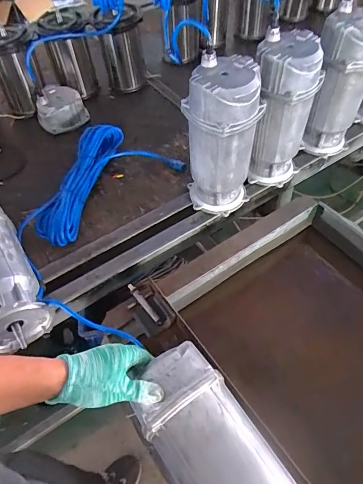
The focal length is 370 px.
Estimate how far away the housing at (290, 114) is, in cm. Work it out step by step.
Opposite edges: (293, 30), (283, 183)
Physical size ≈ 32.5 cm
Apparent size = √((293 − 283)² + (183 − 30)²) = 153 px
Distance from the camera = focal length × physical size / apparent size = 370 × 32.5 / 153 = 78.6 cm
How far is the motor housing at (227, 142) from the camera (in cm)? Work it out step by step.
Opposite edges: (235, 54), (201, 210)
Physical size ≈ 32.0 cm
Apparent size = √((235 − 201)² + (210 − 54)²) = 160 px
Distance from the camera = focal length × physical size / apparent size = 370 × 32.0 / 160 = 74.0 cm
